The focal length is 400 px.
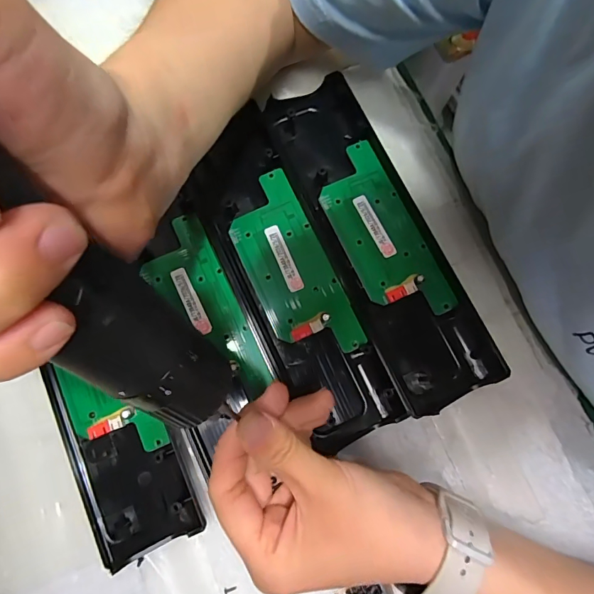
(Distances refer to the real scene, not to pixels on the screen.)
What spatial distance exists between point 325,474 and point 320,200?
7.27 inches

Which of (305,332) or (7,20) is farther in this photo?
(305,332)

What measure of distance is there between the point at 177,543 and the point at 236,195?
23.5 cm

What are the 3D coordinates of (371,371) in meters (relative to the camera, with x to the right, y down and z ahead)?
(0.051, 0.051, 0.273)

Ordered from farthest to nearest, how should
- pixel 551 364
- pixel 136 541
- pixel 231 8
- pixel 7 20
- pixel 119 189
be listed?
pixel 551 364 → pixel 136 541 → pixel 231 8 → pixel 119 189 → pixel 7 20

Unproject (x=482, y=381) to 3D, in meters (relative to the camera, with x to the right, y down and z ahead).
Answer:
(0.124, 0.057, 0.265)

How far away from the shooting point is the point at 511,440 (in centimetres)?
26.9

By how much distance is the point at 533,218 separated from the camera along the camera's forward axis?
234 millimetres

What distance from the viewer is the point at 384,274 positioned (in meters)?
0.278

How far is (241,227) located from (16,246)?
8.07 inches

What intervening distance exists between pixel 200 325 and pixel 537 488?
0.812ft

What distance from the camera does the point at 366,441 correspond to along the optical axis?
0.267 metres

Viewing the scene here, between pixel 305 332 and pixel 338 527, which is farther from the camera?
pixel 305 332

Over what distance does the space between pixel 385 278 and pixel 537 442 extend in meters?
0.151

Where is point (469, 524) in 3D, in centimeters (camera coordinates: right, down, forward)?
(8.1, 10.7, 18.6)

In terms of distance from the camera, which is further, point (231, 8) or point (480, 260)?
point (480, 260)

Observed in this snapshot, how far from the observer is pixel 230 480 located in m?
0.183

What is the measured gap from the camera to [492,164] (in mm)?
253

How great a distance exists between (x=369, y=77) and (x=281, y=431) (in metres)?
0.286

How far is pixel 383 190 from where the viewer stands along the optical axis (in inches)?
11.47

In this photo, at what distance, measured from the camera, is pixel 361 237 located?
28.4 cm

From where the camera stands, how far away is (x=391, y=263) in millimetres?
280

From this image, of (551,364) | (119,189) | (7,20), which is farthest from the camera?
(551,364)
